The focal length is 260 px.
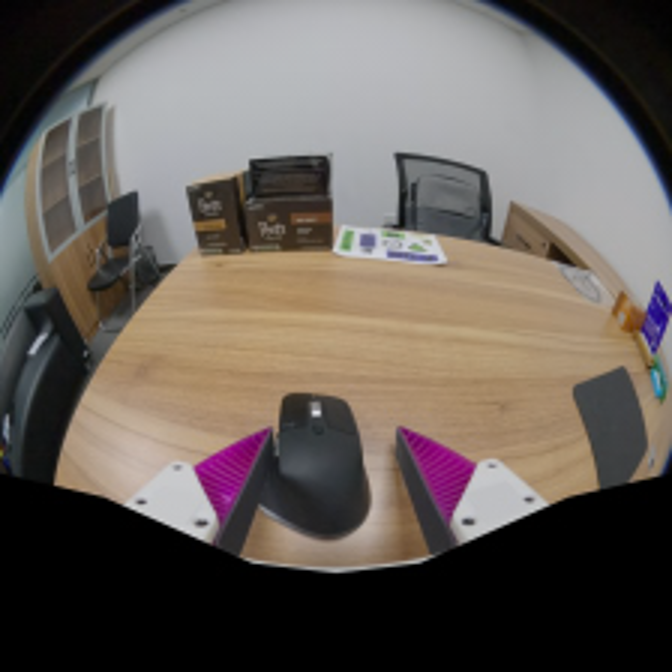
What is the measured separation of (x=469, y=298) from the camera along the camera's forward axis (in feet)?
1.159

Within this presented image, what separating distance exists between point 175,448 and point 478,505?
235mm

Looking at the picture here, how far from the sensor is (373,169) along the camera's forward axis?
132.9 cm

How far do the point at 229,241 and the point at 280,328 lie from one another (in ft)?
0.773

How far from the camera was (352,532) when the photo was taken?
14.6 centimetres

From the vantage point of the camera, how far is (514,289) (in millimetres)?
380

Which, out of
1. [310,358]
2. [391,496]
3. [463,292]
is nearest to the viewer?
[391,496]

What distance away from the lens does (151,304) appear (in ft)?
1.123

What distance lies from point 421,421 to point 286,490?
0.439 ft

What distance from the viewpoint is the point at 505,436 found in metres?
0.198

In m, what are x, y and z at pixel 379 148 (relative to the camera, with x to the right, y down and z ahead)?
(0.252, -1.089, 1.233)

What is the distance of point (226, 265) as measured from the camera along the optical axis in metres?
0.414

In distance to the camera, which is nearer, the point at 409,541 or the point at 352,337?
the point at 409,541

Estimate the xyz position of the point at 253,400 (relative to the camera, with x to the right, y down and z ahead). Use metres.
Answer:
(-0.077, 0.061, 0.232)

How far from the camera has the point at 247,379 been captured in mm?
250

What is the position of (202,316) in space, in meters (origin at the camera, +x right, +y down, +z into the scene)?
(-0.179, -0.025, 0.319)

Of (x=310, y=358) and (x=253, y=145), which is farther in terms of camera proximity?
(x=253, y=145)

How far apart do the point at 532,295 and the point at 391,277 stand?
273mm

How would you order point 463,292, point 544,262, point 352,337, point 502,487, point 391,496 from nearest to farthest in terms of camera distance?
point 502,487, point 391,496, point 352,337, point 463,292, point 544,262

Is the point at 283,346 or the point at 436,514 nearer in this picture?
the point at 436,514

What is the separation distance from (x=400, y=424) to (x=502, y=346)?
178mm

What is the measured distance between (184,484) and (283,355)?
0.196 meters

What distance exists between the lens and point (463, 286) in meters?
0.374
